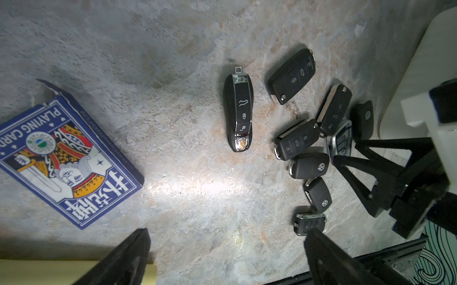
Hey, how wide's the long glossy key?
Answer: Approximately 1.1 inches.
